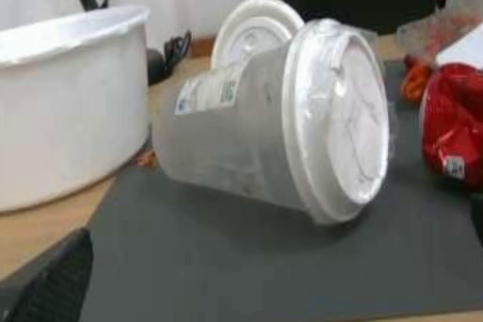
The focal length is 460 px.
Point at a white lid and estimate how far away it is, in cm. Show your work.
Location: (261, 24)
Edge pixels: (216, 39), (295, 11)
Span in pixels = sqrt((295 - 216)^2 + (39 - 11)^2) = 84 px
Actual span: about 6.8 cm
Distance from the camera = focal length * actual span / span in pixels = 460 * 6.8 / 84 = 37.2 cm
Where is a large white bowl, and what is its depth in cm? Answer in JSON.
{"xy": [19, 115], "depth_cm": 32.2}
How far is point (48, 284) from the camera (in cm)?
9.6
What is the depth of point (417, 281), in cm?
21.3
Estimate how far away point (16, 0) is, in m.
0.789
